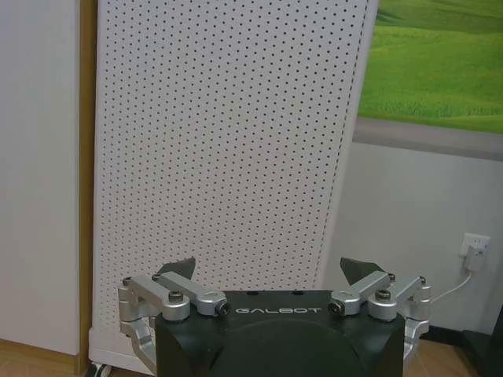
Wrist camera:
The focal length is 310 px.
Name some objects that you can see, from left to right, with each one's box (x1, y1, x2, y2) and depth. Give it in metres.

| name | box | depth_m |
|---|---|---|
| white pegboard panel | [91, 0, 377, 339] | 0.626 |
| green landscape picture | [359, 0, 503, 134] | 0.963 |
| white wall socket | [460, 233, 490, 256] | 1.053 |
| white power plug | [464, 246, 487, 272] | 1.034 |

